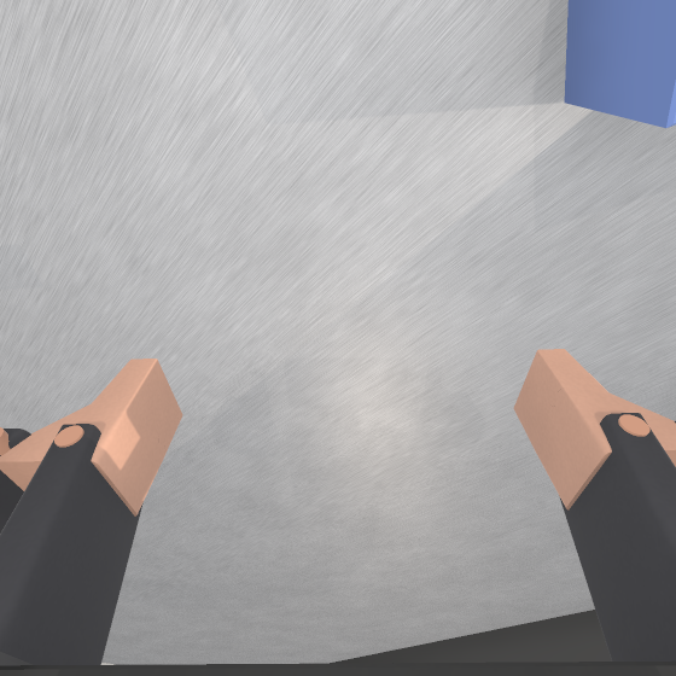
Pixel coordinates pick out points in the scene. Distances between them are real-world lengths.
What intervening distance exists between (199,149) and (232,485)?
0.269 meters

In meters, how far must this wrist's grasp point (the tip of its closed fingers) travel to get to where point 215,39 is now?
0.126

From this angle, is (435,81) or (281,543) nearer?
(435,81)

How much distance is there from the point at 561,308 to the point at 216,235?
18.4cm

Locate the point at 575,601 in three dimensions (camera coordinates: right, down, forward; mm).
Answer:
(354, 394, 531)

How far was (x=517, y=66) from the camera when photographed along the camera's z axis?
0.417 ft

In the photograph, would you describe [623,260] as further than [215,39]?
Yes

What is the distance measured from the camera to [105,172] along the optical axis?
0.488ft

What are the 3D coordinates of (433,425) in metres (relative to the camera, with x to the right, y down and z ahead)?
(0.070, 0.064, 0.259)

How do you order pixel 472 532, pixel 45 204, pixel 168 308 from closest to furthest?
1. pixel 45 204
2. pixel 168 308
3. pixel 472 532

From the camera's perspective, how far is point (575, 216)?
0.530 feet

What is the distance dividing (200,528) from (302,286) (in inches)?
12.30

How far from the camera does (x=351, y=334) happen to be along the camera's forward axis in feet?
0.672

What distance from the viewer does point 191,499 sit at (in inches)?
12.89

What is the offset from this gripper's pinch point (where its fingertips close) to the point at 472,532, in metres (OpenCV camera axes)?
(0.140, 0.194, 0.283)

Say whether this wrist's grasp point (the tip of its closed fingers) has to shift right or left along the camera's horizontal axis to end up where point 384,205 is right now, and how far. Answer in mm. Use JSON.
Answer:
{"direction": "right", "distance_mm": 19}

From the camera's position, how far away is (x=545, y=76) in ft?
0.423

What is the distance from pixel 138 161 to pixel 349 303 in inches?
4.45

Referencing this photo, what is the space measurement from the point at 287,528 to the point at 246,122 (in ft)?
1.188

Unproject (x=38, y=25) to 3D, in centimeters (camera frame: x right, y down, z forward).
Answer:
(-10.1, -10.5, 12.0)

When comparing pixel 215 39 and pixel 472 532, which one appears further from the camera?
pixel 472 532

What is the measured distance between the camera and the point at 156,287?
185 millimetres

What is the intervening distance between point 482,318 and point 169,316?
0.568 feet

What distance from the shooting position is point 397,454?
11.12 inches

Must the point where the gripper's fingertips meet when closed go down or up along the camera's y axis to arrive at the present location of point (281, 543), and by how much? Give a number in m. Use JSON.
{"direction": "down", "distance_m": 0.214}

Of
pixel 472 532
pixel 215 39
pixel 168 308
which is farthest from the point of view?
pixel 472 532

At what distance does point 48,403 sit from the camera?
9.53 inches
